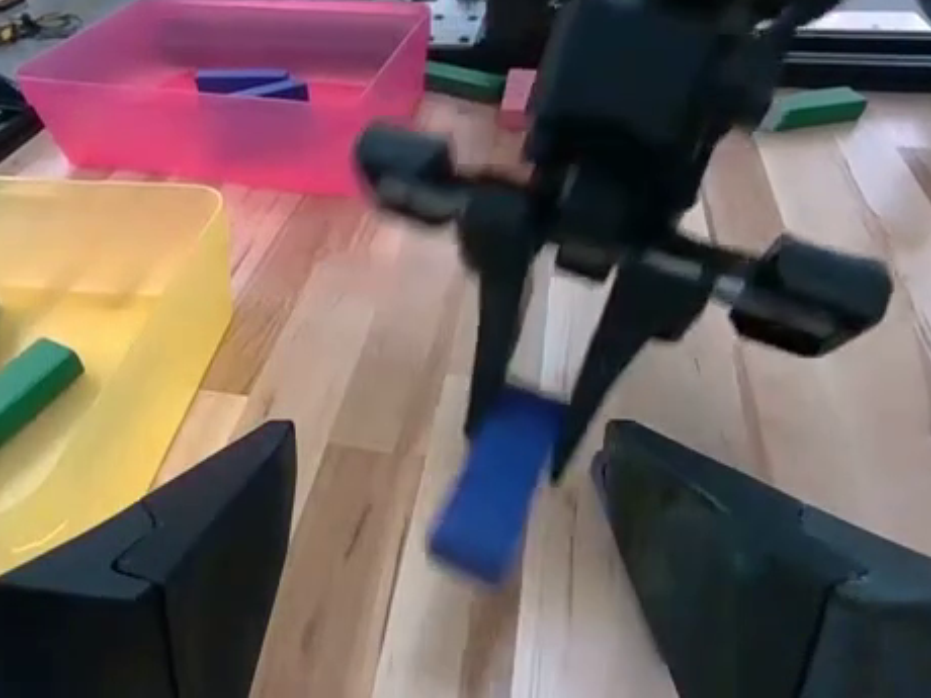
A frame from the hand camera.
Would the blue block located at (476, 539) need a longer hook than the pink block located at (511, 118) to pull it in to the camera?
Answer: no
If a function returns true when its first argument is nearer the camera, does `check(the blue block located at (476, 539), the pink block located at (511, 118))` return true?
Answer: yes
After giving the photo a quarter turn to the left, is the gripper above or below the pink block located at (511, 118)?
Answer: below
